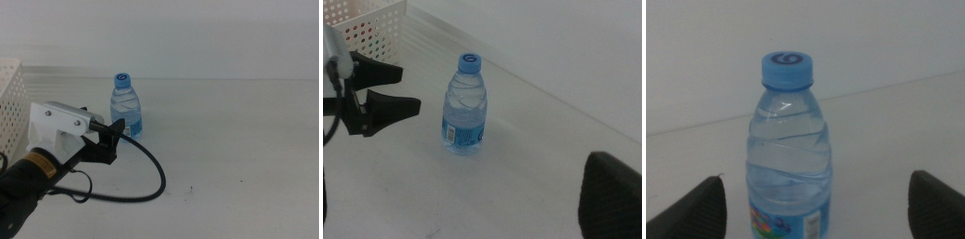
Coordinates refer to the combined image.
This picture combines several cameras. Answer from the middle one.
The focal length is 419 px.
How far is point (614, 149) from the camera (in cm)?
66.3
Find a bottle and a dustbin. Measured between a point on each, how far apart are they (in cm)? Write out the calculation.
Bottle: at (465, 105), depth ~ 58.1 cm
Dustbin: at (334, 7), depth ~ 86.7 cm
Difference in the image plane ~ 30.3 cm
Depth difference = 86.7 - 58.1 = 28.6 cm
Distance = sqrt(difference in the image plane**2 + depth difference**2) = sqrt(30.3**2 + 28.6**2) = 41.7 cm
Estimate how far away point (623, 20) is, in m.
0.616
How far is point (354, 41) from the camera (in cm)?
72.1
